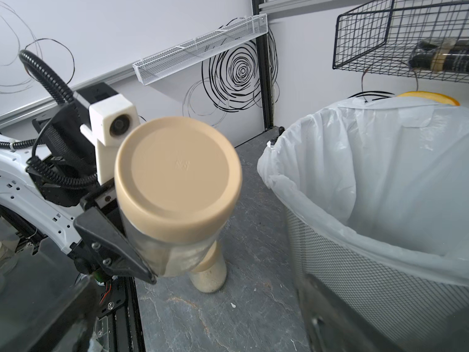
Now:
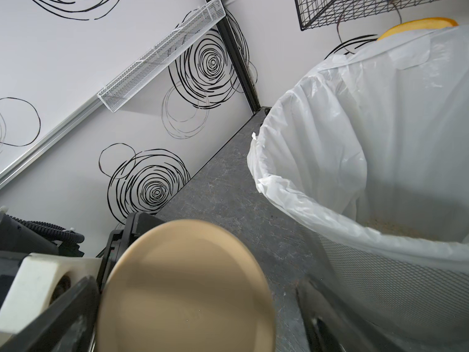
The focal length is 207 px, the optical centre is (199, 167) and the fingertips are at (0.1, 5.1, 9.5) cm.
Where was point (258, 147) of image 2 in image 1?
[273, 151]
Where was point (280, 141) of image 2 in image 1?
[292, 154]
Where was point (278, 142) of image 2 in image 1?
[290, 154]
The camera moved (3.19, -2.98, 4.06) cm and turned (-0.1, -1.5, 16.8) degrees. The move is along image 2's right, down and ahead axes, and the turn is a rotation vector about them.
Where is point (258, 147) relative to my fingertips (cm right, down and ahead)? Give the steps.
In image 1: (273, 151)
Lens distortion: small
Corrected for the turn = (273, 151) rotated by (0.1, 1.5, -16.8) degrees = (271, 129)
Disparity in y = 129 - 147 = -18 px
Pixels from centre = 129 - 167 = -38 px
Depth = (focal length · move down - pixels from centre · move ahead) / disparity = (207 · (-2.98) - (-38) · 4.06) / (-18) = (-616.86 - (-154.28)) / (-18) = -462.58 / (-18) = 25.7 cm
Right of the camera ≈ 7.3 cm
Down from the camera ≈ -2.3 cm
From the fingertips = (right, down, depth) - fingertips = (7.3, -2.3, 25.7) - (0.1, 5.1, 9.5) = (7.2, -7.4, 16.2) cm
Between the fingers? no
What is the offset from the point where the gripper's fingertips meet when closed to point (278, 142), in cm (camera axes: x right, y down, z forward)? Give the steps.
In image 1: (290, 154)
Lens distortion: small, but non-square pixels can throw off triangulation
Depth ≈ 26.9 cm
Right of the camera ≈ 10.4 cm
Down from the camera ≈ -2.9 cm
From the fingertips = (right, down, depth) - fingertips = (10.4, -2.9, 26.9) - (0.1, 5.1, 9.5) = (10.3, -8.0, 17.4) cm
Between the fingers? no
